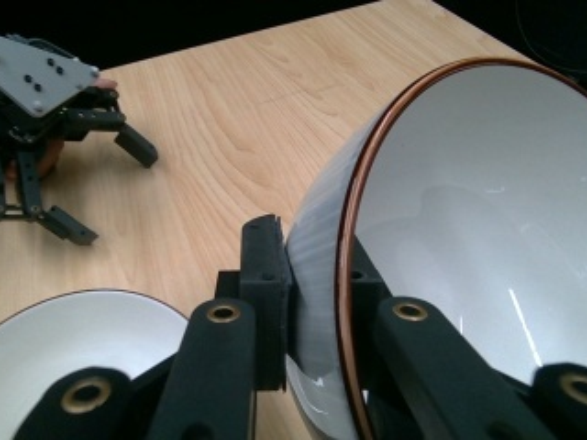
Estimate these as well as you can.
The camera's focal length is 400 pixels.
Out of the spot at <145, 169> and the spot at <518, 167>, the one further from the camera is the spot at <145, 169>.
Out of the spot at <266, 279> and the spot at <241, 57>, closest to the camera is the spot at <266, 279>.
distance from the spot at <554, 156> to the spot at <233, 164> is roughly 27 cm
Seen from the camera, the spot at <554, 156> lies at a depth of 15 cm.
Looking through the camera, the spot at <167, 90> is about 44 cm away.
